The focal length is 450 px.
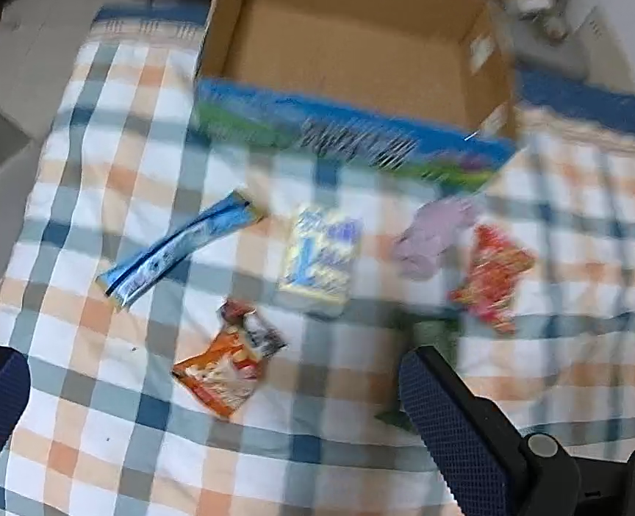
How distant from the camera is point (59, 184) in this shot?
416 millimetres

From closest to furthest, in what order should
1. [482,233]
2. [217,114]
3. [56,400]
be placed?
1. [56,400]
2. [217,114]
3. [482,233]

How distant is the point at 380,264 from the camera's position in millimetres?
457

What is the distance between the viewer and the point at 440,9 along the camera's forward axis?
0.503 meters

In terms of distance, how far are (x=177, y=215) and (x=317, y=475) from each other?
28.4cm

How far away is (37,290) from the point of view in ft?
1.240

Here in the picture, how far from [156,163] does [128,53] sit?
16.9 centimetres

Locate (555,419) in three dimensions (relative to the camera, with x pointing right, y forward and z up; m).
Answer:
(0.284, 0.447, -0.184)

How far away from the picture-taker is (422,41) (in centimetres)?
55.9

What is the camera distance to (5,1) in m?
1.289

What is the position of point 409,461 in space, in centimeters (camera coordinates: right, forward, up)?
(9.8, 40.3, -19.3)

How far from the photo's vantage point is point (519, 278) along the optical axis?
1.602 ft

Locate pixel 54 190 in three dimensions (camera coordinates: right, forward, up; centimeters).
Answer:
(-27.2, 41.3, 6.8)

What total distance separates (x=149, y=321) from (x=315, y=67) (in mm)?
350

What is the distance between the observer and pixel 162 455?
1.180 ft

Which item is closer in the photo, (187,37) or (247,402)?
(247,402)

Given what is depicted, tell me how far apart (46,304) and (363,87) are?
429mm

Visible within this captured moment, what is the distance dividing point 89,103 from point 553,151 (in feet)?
1.977

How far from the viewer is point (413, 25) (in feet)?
1.752

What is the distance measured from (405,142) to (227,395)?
0.947 ft

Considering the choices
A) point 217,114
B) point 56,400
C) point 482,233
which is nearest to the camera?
point 56,400

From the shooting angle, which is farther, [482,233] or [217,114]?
[482,233]

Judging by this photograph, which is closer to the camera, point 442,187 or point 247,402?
point 247,402
